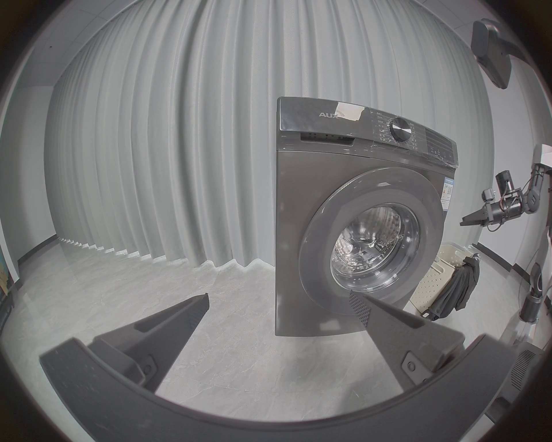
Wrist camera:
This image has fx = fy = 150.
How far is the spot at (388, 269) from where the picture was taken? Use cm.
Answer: In camera coordinates, the spot at (388, 269) has a depth of 44.2 cm.
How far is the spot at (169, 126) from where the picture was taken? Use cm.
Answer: In camera coordinates, the spot at (169, 126) has a depth of 67.8 cm.
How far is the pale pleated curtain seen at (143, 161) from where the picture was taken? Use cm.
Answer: In camera coordinates, the pale pleated curtain seen at (143, 161) has a depth of 76.9 cm.
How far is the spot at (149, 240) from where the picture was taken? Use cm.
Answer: In camera coordinates, the spot at (149, 240) has a depth of 96.3 cm.
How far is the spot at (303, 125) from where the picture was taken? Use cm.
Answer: In camera coordinates, the spot at (303, 125) has a depth of 27.7 cm.
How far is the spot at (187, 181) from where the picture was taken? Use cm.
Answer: In camera coordinates, the spot at (187, 181) has a depth of 83.8 cm.
